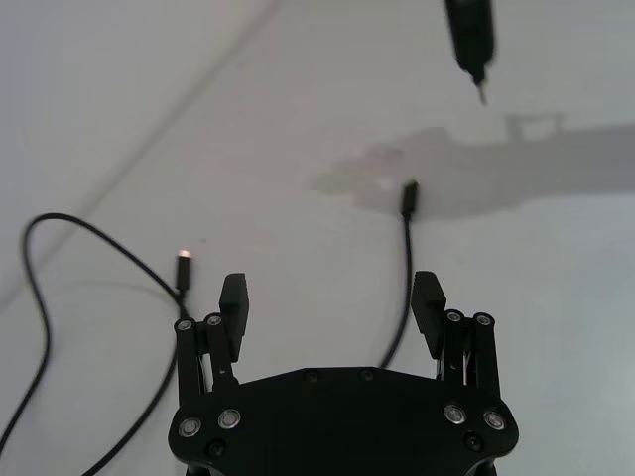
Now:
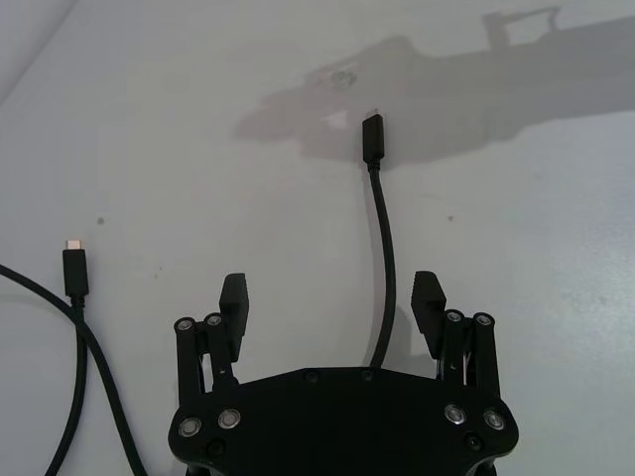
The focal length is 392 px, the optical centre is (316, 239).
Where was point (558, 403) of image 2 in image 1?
[560, 452]
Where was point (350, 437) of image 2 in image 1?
on the gripper
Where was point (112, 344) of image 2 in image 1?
hidden
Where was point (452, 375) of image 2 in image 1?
on the gripper
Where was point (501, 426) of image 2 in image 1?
on the gripper
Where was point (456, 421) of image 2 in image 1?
on the gripper
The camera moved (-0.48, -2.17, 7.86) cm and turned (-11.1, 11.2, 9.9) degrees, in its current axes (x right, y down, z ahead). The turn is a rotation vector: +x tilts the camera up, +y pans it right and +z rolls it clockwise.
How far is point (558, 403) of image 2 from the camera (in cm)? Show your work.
Same point in image 1: (560, 452)
Lens distortion: small
Without the rotation = (560, 452) rotated by (11.1, -11.2, -9.9) degrees = (473, 317)
Shift in y = 317 - 403 = -86 px
Pixels from centre = 317 - 239 = 78 px
Depth = (focal length × move down - pixels from centre × move ahead) / shift = (392 × (-2.17) - 78 × 7.86) / (-86) = (-850.64 - 613.08) / (-86) = -1463.72 / (-86) = 17.0 cm
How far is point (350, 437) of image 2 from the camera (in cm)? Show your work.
Same point in image 1: it moves with the camera, so can't triangulate
Depth ≈ 9.6 cm
